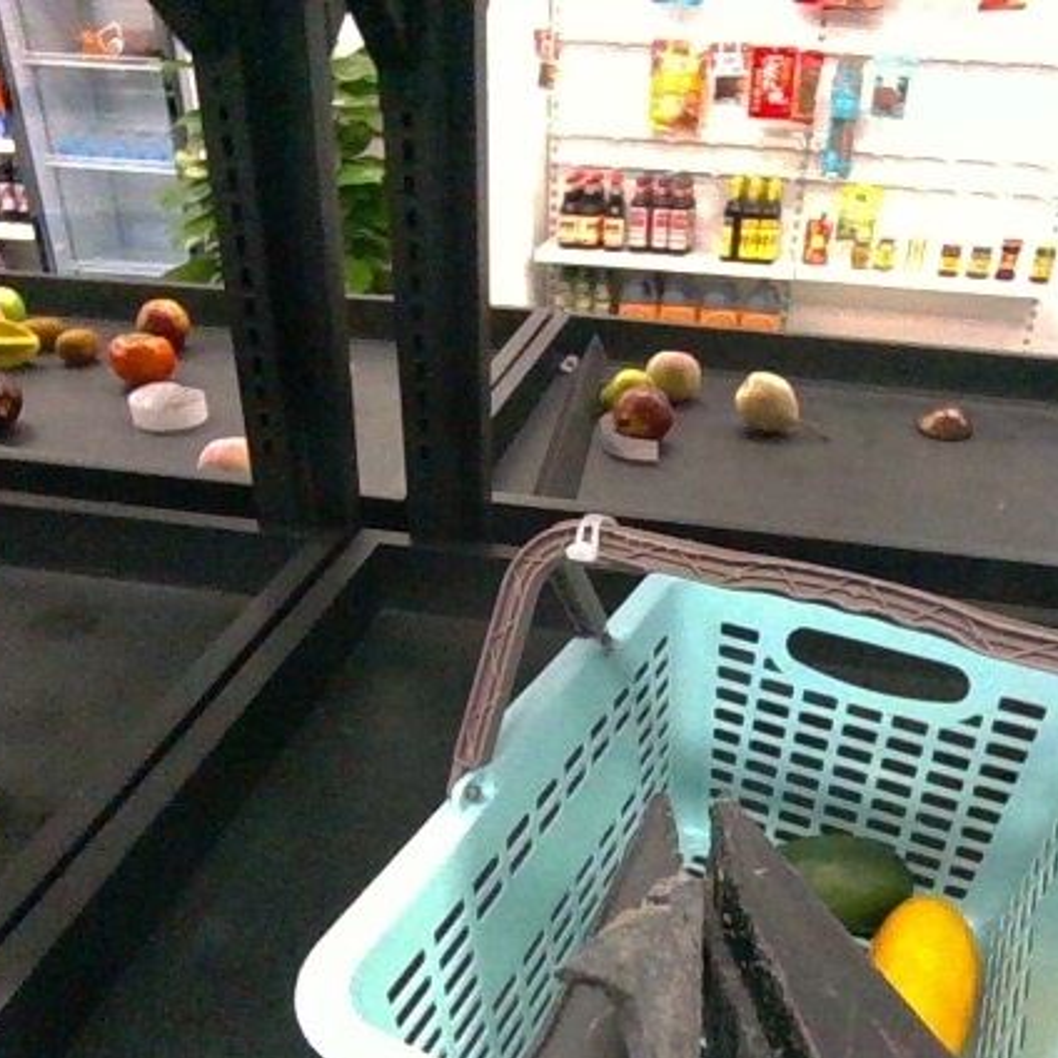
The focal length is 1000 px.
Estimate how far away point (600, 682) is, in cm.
53.0
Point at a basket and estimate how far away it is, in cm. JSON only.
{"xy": [557, 827], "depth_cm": 50.4}
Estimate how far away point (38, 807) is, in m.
0.696
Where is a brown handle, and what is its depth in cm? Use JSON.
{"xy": [854, 597], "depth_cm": 37.0}
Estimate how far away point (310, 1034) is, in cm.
33.2
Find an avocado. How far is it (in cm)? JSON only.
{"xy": [852, 874], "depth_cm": 59.3}
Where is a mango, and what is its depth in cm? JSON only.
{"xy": [926, 964], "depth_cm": 52.9}
